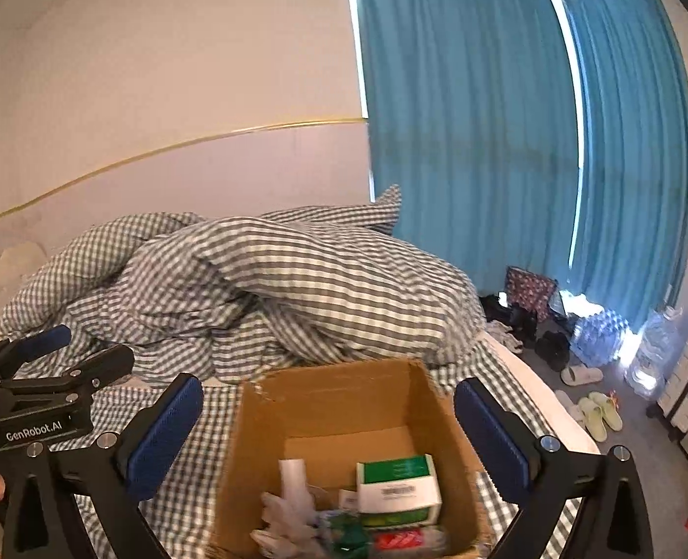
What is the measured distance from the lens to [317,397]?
42.3cm

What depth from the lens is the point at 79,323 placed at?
53.0 centimetres

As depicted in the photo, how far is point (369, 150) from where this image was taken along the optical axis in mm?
1330

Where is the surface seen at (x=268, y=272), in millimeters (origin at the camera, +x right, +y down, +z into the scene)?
(-113, -10, 446)

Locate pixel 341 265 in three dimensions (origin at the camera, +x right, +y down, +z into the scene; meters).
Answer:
(-0.004, -0.021, 0.453)

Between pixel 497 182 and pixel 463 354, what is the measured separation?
140.3 cm

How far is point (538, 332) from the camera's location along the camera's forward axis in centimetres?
153.2

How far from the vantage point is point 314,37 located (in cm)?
105.8

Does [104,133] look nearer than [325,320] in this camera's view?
No

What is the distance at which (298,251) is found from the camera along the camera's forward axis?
45.0cm

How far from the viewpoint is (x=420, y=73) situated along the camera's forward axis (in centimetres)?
123.5

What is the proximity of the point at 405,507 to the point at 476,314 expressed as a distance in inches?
15.27

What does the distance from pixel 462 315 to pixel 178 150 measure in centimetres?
135.4

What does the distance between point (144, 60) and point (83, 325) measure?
1290 millimetres

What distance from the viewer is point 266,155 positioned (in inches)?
49.46

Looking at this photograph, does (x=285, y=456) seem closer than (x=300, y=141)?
Yes

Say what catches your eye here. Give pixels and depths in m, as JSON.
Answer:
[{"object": "cardboard box", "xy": [331, 401], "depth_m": 0.428}]

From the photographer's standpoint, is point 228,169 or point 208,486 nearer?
point 208,486
